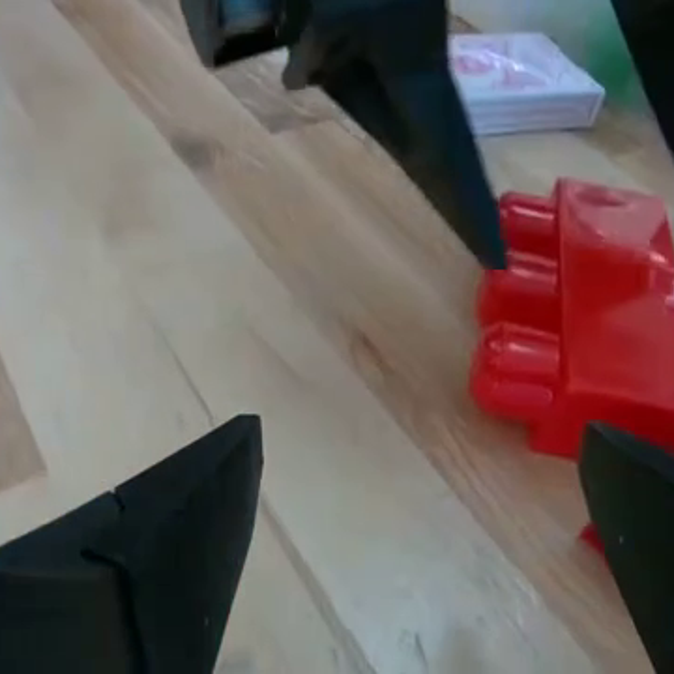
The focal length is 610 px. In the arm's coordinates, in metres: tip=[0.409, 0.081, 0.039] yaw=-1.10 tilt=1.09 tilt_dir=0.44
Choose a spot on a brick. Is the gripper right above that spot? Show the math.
Brick: pixel (611, 321)
Where the gripper would land: (391, 563)
Offset right in the picture ~ 0.060 m
Offset up in the picture ~ 0.058 m
Picture right, in the arm's axes = (cos(yaw), sin(yaw)) = (cos(-1.10), sin(-1.10)) = (0.454, -0.891)
Picture up, in the arm's axes = (-sin(yaw), cos(yaw)) = (0.891, 0.454)
Move = offset right * picture right + offset up * picture up = 0.060 * (0.454, -0.891) + 0.058 * (0.891, 0.454) = (0.079, -0.027) m
Goal = tip + move = (0.409, 0.081) + (0.079, -0.027) = (0.488, 0.054) m
Distance to move = sqrt(0.079**2 + (-0.027)**2) = 0.083 m
Lined up (within 0.02 m)? 0.083 >= 0.02, so no
